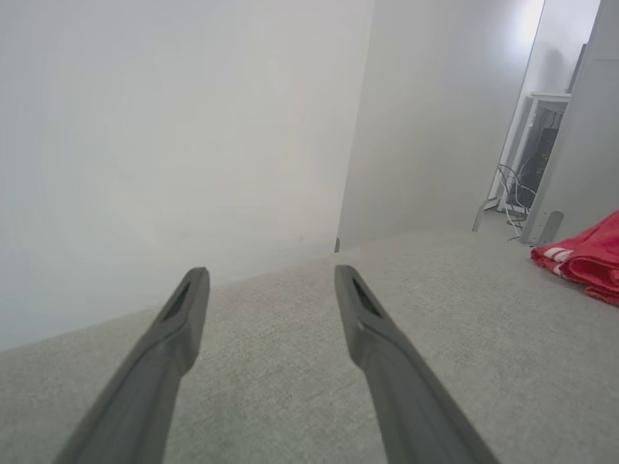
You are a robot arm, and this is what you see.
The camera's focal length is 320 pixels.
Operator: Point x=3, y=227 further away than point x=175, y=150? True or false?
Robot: false
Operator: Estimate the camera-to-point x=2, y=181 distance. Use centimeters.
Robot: approximately 25.6 centimetres
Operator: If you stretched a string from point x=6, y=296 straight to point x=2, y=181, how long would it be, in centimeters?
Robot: approximately 11.8 centimetres
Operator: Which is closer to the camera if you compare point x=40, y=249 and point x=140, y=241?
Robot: point x=40, y=249
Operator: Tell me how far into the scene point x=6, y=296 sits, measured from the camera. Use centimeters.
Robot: approximately 28.6 centimetres
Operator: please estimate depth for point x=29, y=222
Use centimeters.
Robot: approximately 28.2 centimetres
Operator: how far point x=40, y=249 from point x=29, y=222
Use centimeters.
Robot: approximately 3.1 centimetres
